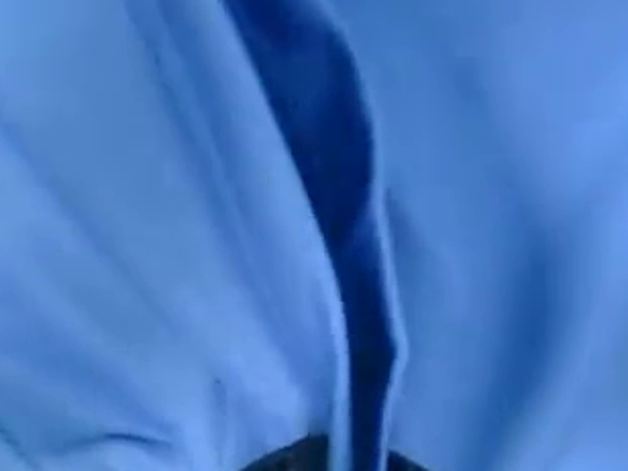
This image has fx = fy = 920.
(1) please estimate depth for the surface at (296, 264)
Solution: Around 0.140 metres.
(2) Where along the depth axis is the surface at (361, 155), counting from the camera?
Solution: Around 0.139 metres.
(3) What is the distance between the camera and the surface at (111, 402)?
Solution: Around 0.160 metres.
